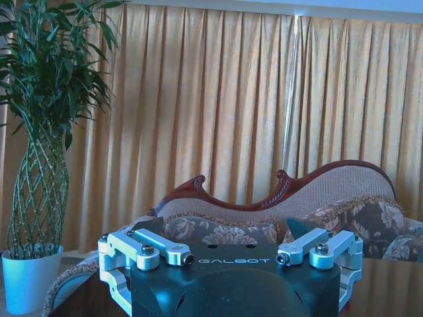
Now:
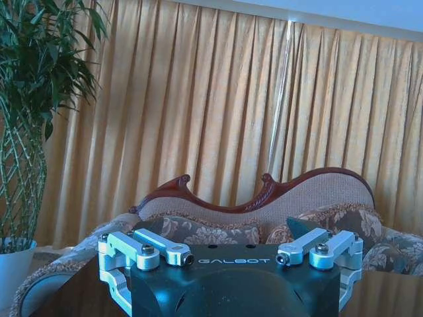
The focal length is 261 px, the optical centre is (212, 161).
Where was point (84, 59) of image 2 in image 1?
[97, 70]
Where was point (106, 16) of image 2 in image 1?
[115, 27]
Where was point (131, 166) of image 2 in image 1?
[147, 170]
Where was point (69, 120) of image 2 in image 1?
[86, 129]
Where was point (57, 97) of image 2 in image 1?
[74, 108]
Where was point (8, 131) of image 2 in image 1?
[32, 143]
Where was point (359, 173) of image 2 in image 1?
[378, 164]
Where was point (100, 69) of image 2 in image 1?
[113, 78]
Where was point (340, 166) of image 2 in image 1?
[357, 158]
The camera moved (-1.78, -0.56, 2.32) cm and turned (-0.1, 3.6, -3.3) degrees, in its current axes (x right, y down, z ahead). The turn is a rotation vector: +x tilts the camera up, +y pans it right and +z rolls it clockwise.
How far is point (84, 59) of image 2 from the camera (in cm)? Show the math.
In image 1: (97, 70)
Lens distortion: small
With the camera's turn undone = (97, 70) rotated by (0.1, -3.6, 3.3) degrees = (82, 60)
Disparity in x = 82 - 84 = -2 px, too small to triangulate
Depth by eye ≈ 217.5 cm
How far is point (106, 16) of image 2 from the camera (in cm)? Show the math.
In image 1: (115, 27)
Lens distortion: small
With the camera's turn undone = (115, 27) rotated by (0.1, -3.6, 3.3) degrees = (104, 17)
Disparity in x = 104 - 106 = -2 px, too small to triangulate
Depth by eye ≈ 221.2 cm
